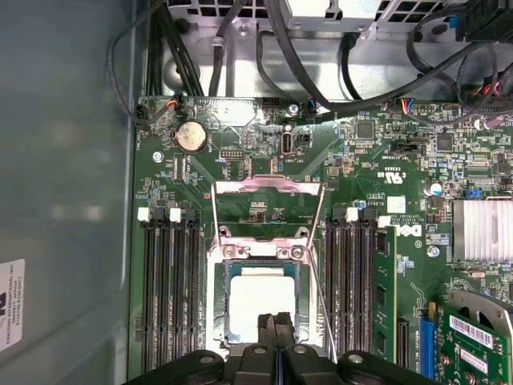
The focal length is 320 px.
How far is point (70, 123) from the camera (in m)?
0.149
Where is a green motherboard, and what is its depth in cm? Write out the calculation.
Location: (397, 180)
Edges: (133, 237), (454, 242)
Size in pixels = √((454 − 133)² + (242 − 237)²) = 321 px
Actual size ≈ 22.7 cm
Depth = focal length × actual size ÷ size in pixels = 320 × 22.7 ÷ 321 = 22.6 cm
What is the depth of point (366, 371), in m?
0.098
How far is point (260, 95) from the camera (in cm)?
24.3
